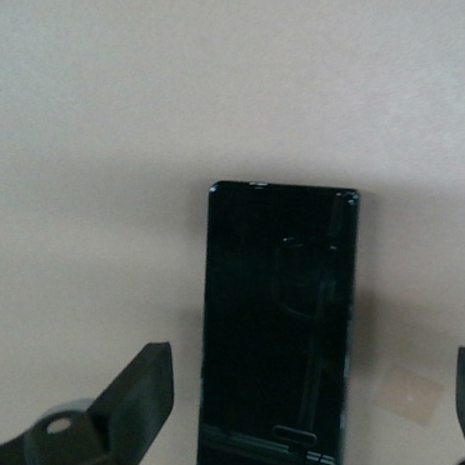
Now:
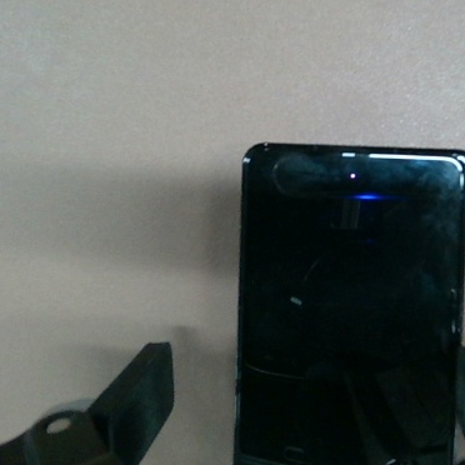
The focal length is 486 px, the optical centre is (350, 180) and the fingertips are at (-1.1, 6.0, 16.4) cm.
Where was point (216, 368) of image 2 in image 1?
[187, 317]
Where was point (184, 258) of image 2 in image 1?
[166, 225]
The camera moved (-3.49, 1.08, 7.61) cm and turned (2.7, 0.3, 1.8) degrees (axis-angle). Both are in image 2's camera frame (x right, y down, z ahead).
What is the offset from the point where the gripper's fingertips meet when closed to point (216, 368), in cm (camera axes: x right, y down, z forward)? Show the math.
Match in image 1: (187, 317)
Lens distortion: small
With the camera's turn undone = (187, 317) rotated by (-2.7, -0.3, -1.8) degrees = (187, 348)
Disparity in x = 187 - 216 = -29 px
Pixels from centre = 187 - 350 = -163 px
Depth = (focal length × move right - pixels from centre × move ahead) / disparity = (486 × (-3.49) - (-163) × 7.61) / (-29) = (-1696.14 - (-1240.43)) / (-29) = -455.71 / (-29) = 15.7 cm
Right of the camera = (x - centre x) × depth / focal length = (216 - 350) × 15.7 / 486 = -4.3 cm
Down from the camera = (y - centre y) × depth / focal length = (368 - 180) × 15.7 / 486 = 6.1 cm
Offset = (right, down, depth) - fingertips = (-4.3, 6.1, 15.7) - (-1.1, 6.0, 16.4) = (-3.2, 0.1, -0.7) cm
Is that point where the fingertips would close? maybe
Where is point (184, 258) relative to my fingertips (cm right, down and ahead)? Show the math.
Match in image 1: (166, 225)
Lens distortion: small, but the point shifts too little to triangulate reliably
Depth by eye ≈ 16.5 cm
Right of the camera = (x - centre x) × depth / focal length = (184 - 350) × 16.5 / 486 = -5.6 cm
Down from the camera = (y - centre y) × depth / focal length = (258 - 180) × 16.5 / 486 = 2.6 cm
Offset = (right, down, depth) - fingertips = (-5.6, 2.6, 16.5) - (-1.1, 6.0, 16.4) = (-4.5, -3.4, 0.1) cm
Is that point where the fingertips would close? no
